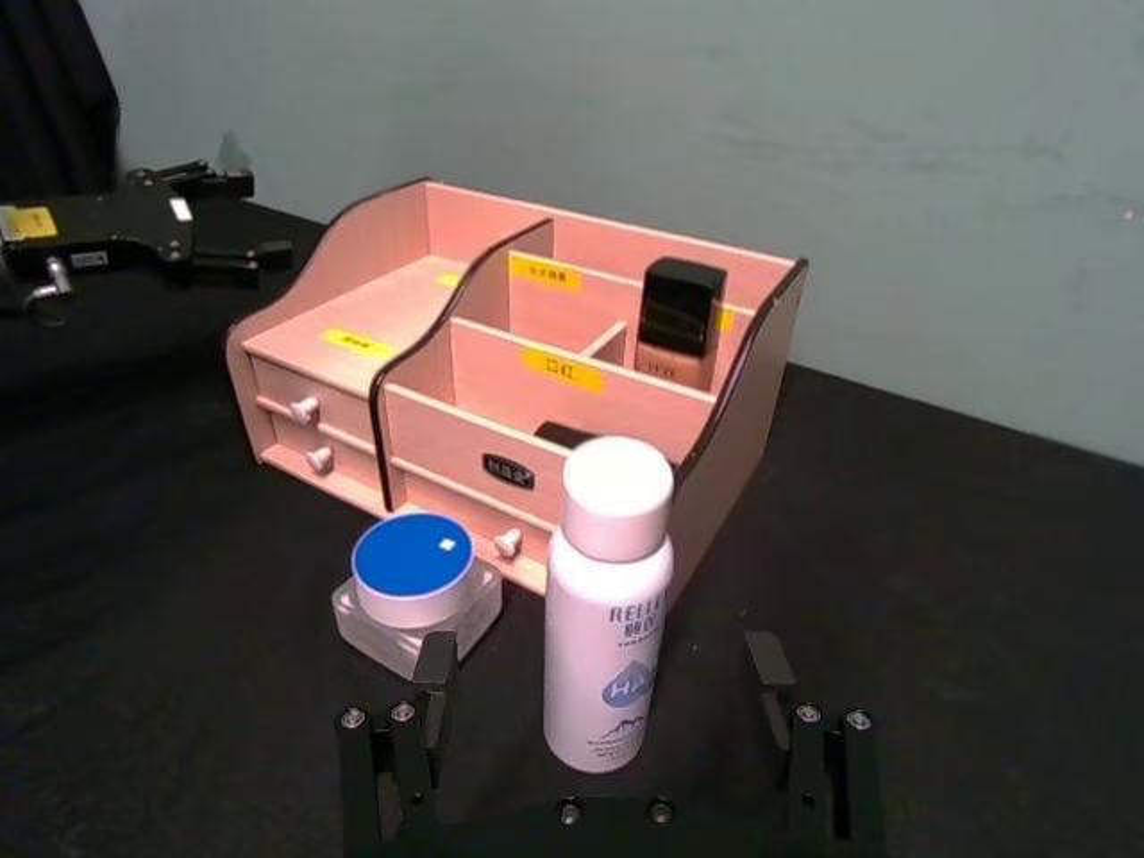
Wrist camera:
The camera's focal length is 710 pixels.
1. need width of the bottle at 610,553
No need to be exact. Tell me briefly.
A gripper closing on the bottle at 610,553 needs an opening of about 4 centimetres.
